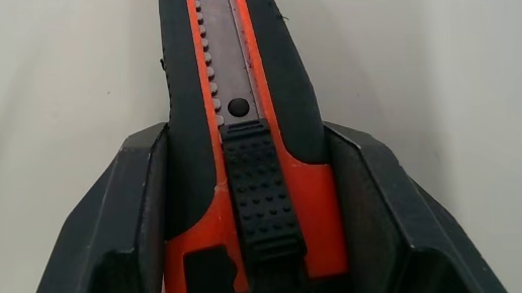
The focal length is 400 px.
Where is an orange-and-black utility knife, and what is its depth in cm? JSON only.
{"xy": [255, 254], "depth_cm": 7.4}
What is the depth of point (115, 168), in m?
0.074
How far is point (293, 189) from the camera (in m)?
0.082
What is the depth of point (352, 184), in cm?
7.6
